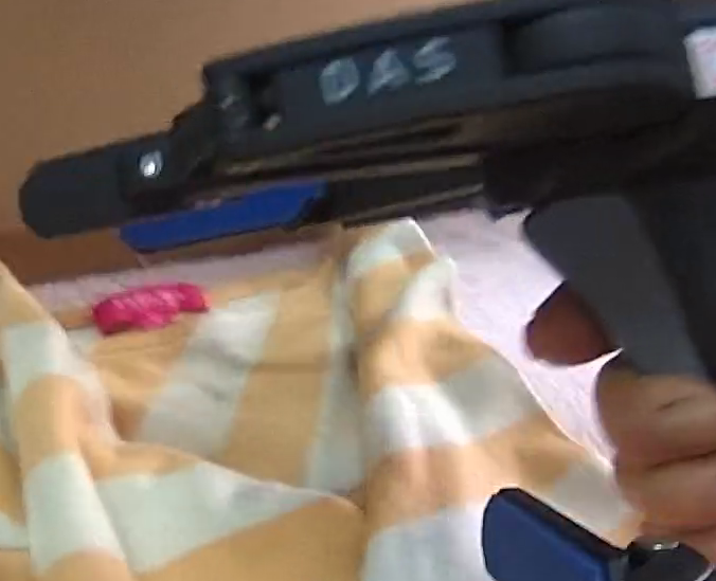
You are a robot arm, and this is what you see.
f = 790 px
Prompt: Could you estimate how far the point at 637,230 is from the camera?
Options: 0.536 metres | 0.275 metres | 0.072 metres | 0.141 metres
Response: 0.141 metres

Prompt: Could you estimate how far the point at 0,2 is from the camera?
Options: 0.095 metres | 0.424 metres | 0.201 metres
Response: 0.201 metres

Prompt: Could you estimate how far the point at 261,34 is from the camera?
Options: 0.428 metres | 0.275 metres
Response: 0.275 metres

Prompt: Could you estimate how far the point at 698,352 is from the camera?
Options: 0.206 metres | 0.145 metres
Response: 0.145 metres

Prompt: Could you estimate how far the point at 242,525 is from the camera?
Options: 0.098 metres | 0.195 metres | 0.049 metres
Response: 0.195 metres

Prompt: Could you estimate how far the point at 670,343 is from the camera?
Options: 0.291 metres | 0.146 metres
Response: 0.146 metres

